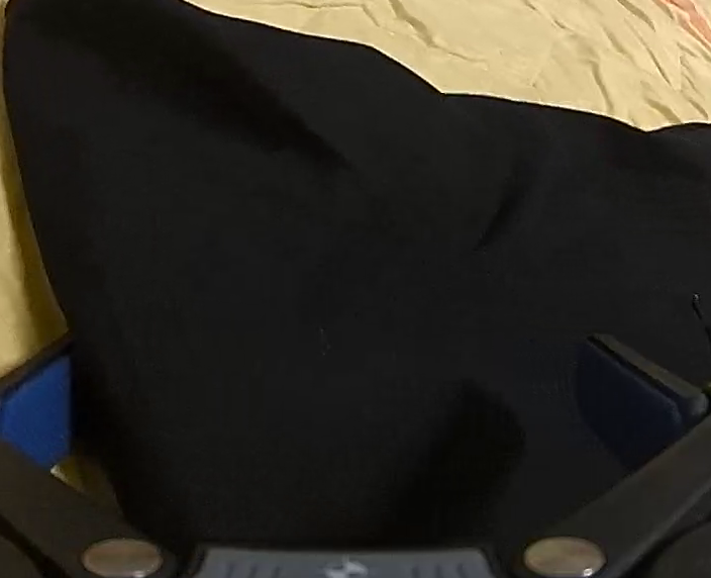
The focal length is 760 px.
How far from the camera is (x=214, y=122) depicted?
0.621 ft

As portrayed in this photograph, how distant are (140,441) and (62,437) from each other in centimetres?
1.5

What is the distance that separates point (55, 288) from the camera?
0.477ft

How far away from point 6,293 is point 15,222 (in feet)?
0.062

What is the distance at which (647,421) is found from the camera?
115 mm

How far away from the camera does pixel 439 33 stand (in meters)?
0.318

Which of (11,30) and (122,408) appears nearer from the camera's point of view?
(122,408)

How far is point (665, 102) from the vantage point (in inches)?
16.14

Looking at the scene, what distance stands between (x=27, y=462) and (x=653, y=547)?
0.068 m

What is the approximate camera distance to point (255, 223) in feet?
0.595

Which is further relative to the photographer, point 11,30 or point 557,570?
point 11,30

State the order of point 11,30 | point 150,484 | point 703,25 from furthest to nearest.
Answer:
1. point 703,25
2. point 11,30
3. point 150,484

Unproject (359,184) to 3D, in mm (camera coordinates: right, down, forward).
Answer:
(1, -28, 203)

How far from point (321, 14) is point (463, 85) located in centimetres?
6.7

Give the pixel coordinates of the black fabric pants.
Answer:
(367,227)

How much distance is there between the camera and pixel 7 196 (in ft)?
0.530

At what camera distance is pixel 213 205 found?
177 millimetres

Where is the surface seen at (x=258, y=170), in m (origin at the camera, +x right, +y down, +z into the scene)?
(-0.025, -0.030, 0.190)
